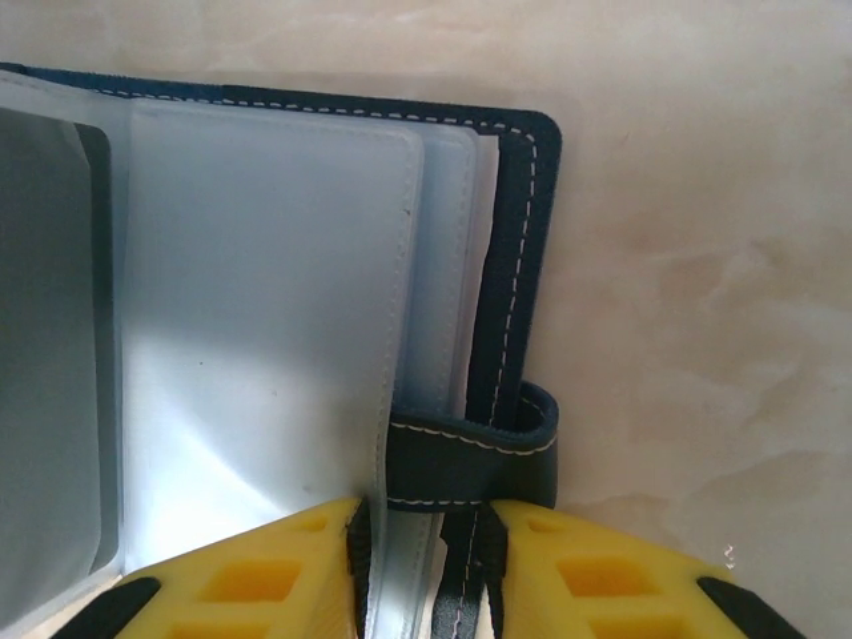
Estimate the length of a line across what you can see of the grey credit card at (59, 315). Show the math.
True span: about 8.6 cm
Endpoints: (59, 120), (59, 594)
Span in the image = 594 - 120 = 474 px
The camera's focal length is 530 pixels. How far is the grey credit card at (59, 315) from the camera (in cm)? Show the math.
Depth = focal length * true span / span in the image = 530 * 8.6 / 474 = 9.6 cm
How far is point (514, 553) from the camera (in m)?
0.07
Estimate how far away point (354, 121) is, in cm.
8.2
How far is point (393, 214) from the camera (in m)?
0.08
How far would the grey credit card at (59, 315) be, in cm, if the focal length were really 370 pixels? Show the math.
Depth = focal length * true span / span in the image = 370 * 8.6 / 474 = 6.7 cm
